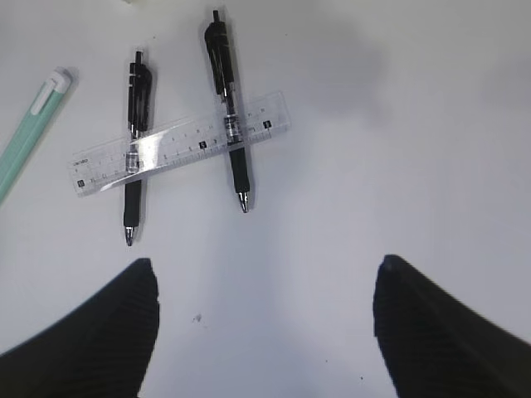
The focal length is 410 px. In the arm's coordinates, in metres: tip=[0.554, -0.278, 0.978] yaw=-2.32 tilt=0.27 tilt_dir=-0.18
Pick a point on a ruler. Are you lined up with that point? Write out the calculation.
Ruler: at (174, 145)
Going straight down, the gripper lands at: (295, 168)
Gap right in the image ≈ -0.091 m
Gap up in the image ≈ 0.017 m
Image right, in the arm's axes = (cos(yaw), sin(yaw)) = (cos(-2.32), sin(-2.32)) = (-0.681, -0.732)
Image up, in the arm's axes = (-sin(yaw), cos(yaw)) = (0.732, -0.681)
Move = gap right × image right + gap up × image up = -0.091 × (-0.681, -0.732) + 0.017 × (0.732, -0.681) = (0.074, 0.055) m
Target = tip + move = (0.554, -0.278) + (0.074, 0.055) = (0.628, -0.223) m
Distance to move = √(0.074² + 0.055²) = 0.092 m
Lined up (within 0.02 m)? 0.092 ≥ 0.02, so no
